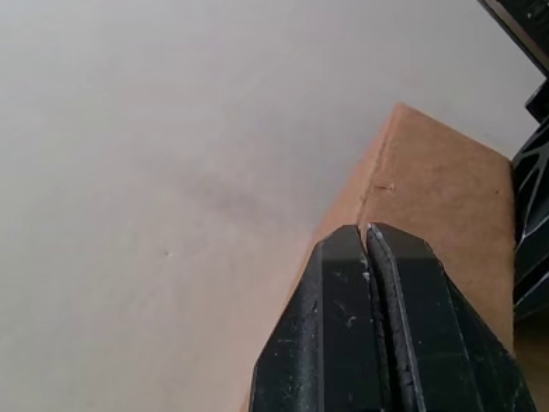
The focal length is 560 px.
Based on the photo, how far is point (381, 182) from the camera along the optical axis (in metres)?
0.120

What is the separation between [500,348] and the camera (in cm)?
6.4

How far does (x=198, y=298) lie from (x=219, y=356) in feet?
0.062

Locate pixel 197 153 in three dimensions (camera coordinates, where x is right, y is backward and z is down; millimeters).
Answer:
(-27, -201, -19)

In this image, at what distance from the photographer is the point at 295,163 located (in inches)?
8.48

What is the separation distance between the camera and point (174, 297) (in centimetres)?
16.1

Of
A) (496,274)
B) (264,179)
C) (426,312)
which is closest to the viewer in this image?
(426,312)

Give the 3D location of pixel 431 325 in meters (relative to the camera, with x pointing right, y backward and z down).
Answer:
(0.019, -0.064, 0.014)

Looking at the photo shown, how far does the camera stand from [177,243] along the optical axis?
0.173 meters

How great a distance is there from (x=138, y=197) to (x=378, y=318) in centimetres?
12.6

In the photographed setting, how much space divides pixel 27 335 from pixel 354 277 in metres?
0.100

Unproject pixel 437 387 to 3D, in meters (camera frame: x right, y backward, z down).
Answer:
(0.017, -0.058, 0.019)

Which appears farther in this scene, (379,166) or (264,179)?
(264,179)

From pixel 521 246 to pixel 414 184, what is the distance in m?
0.026

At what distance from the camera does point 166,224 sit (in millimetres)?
176

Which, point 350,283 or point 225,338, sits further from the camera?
point 225,338

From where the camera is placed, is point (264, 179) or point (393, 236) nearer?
point (393, 236)

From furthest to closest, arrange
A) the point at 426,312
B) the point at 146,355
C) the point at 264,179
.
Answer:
the point at 264,179, the point at 146,355, the point at 426,312

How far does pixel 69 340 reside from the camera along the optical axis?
0.467 ft

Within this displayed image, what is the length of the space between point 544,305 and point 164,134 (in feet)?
0.460

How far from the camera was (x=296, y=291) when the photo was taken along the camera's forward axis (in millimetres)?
77

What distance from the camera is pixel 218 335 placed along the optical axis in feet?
0.515

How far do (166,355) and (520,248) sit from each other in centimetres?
9.3
